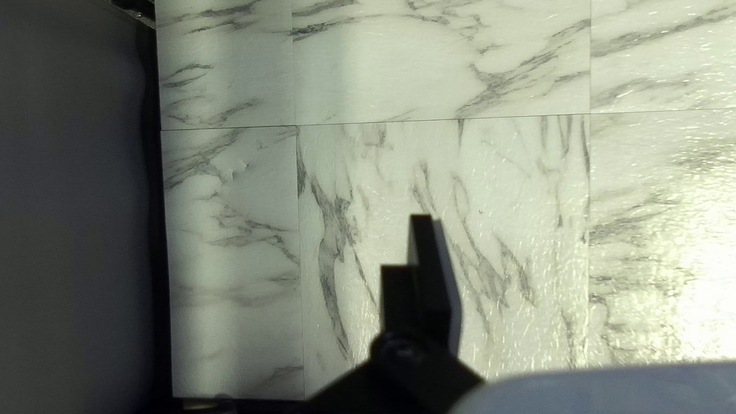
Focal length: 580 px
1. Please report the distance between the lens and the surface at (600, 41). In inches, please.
23.6 in
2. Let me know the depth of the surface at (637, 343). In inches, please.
23.7 in
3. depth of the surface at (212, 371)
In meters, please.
0.661 m
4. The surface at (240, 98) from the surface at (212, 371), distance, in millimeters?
312 mm
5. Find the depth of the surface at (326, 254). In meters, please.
0.641 m
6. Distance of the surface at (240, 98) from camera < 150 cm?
yes
